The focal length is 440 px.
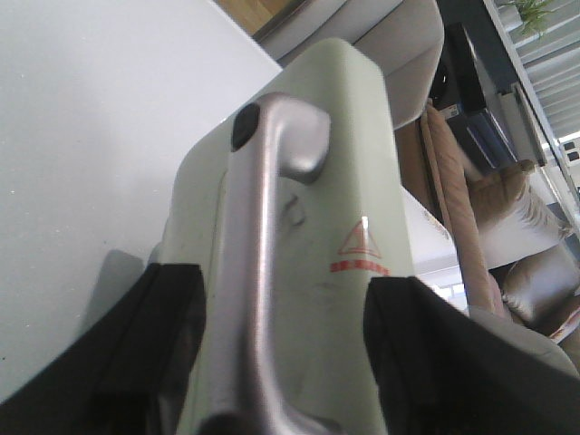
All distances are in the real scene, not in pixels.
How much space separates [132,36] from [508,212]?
5.802 ft

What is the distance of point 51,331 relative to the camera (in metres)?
0.295

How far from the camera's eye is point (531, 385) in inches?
2.66

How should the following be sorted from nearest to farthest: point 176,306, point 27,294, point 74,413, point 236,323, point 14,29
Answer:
point 74,413
point 176,306
point 236,323
point 27,294
point 14,29

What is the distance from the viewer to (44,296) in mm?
298

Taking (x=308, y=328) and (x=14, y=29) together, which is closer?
(x=308, y=328)

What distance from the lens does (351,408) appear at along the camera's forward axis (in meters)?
0.138

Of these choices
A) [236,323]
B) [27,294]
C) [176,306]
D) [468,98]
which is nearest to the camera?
[176,306]

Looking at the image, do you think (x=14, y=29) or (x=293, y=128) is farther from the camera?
(x=14, y=29)

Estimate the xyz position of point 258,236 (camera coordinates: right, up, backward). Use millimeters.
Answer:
(-10, -12, -140)

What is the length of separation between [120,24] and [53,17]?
0.232ft

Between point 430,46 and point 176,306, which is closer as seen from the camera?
point 176,306

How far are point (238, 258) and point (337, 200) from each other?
0.173 feet

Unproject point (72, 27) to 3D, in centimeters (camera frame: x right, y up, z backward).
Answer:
(-18.9, 14.8, -39.0)

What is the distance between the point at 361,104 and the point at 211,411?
140 mm

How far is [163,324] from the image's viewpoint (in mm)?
86

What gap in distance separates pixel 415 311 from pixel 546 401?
0.033 metres

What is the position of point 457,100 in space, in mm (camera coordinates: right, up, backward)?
(744, 435, -1998)

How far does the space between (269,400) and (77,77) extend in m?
0.347

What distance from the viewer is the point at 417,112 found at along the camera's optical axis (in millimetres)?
1232

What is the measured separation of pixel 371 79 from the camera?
8.78 inches

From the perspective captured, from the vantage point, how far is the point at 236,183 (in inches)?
5.92

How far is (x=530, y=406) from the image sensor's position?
6.3 centimetres
